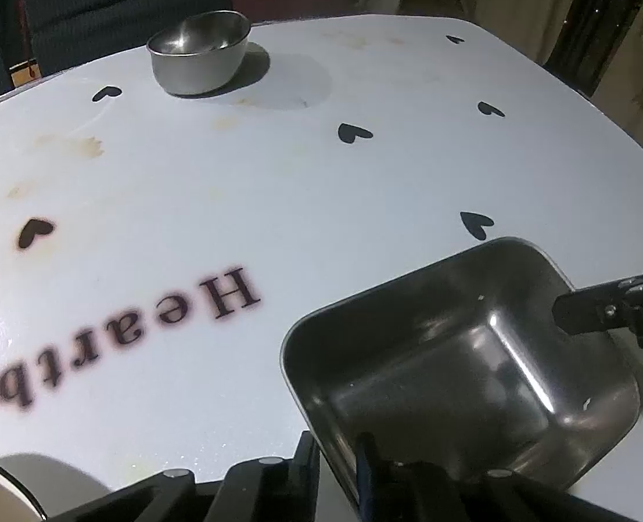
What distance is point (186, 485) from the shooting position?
8.2cm

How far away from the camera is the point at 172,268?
0.220m

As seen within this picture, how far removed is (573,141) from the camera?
374 millimetres

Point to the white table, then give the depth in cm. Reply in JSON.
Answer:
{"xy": [222, 195], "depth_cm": 25.8}

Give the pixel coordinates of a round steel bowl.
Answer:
(200,50)

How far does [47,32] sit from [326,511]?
80.2 cm

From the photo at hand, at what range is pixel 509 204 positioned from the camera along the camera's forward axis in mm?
287

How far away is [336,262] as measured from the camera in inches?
9.18

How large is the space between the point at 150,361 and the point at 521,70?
527 mm

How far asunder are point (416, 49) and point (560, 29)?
7.343 ft

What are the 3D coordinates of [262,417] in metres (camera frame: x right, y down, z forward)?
(-0.026, 0.066, 0.175)

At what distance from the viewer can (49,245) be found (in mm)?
223

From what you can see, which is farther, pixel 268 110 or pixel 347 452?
pixel 268 110

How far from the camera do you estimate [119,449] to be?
6.19 inches

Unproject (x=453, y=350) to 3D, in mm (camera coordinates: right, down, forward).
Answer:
(64, 42, 198)

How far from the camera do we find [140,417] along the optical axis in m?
0.168

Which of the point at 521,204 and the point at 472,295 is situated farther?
the point at 521,204

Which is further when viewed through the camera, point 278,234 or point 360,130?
point 360,130

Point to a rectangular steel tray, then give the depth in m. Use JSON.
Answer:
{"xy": [460, 364], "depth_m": 0.194}

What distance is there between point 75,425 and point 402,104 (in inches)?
13.17
